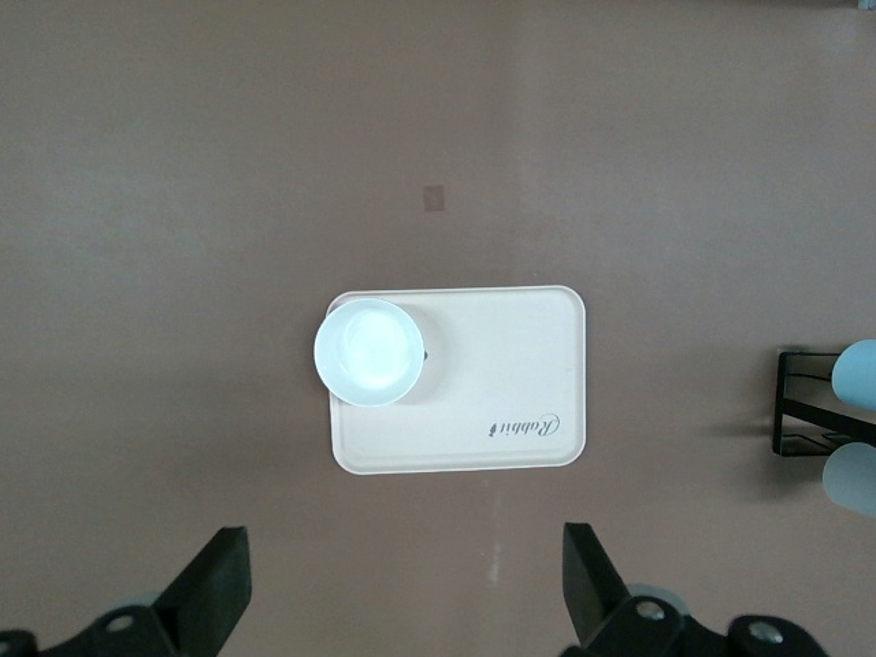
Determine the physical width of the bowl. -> Approximately 11.9 cm
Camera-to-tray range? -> Approximately 64.3 cm
